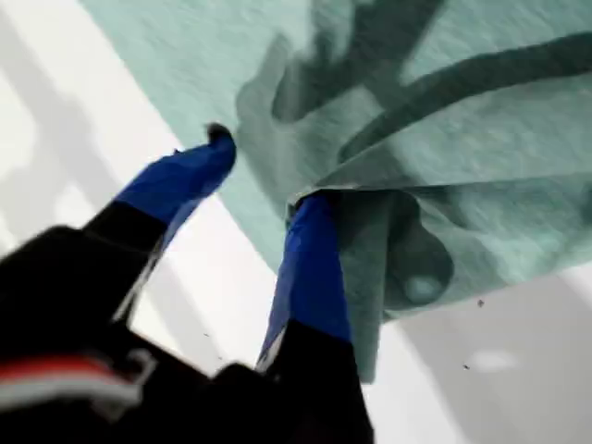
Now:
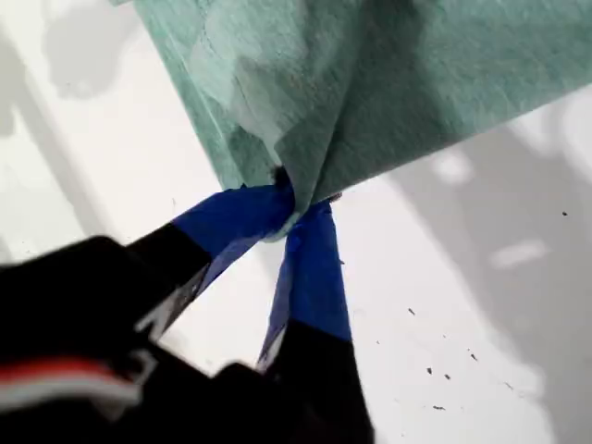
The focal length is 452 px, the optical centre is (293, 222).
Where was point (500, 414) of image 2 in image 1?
out of view
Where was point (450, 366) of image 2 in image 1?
out of view
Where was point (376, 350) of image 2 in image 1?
out of view
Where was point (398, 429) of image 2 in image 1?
out of view
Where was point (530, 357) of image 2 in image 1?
out of view
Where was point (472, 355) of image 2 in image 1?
out of view
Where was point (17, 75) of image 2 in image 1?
out of view
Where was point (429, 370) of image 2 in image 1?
out of view
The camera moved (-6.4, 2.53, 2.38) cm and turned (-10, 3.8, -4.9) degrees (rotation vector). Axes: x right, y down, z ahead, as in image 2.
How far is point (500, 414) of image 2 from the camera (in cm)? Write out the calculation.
Same point in image 1: out of view, so can't triangulate
Depth by eye ≈ 23.2 cm
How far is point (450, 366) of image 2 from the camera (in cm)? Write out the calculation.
Same point in image 1: out of view, so can't triangulate
Depth by eye ≈ 23.1 cm
